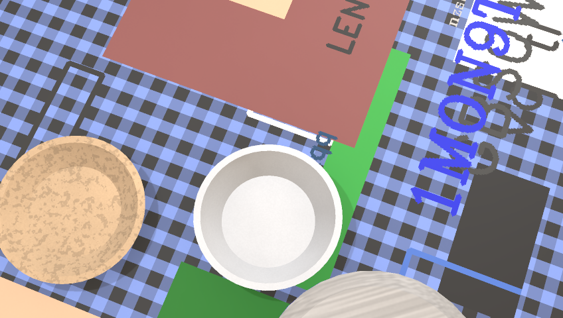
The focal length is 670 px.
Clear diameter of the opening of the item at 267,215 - 5.6 cm
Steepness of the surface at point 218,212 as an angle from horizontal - 53 deg
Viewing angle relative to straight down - 17 deg
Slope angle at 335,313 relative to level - 0 deg
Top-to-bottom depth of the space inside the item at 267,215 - 1.2 cm
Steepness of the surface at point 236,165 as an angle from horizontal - 57 deg
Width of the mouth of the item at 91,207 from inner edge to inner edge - 5.8 cm
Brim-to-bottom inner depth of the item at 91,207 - 0.7 cm
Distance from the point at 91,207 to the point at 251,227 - 7.0 cm
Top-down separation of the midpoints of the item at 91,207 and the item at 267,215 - 8.4 cm
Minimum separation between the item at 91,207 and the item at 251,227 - 2.2 cm
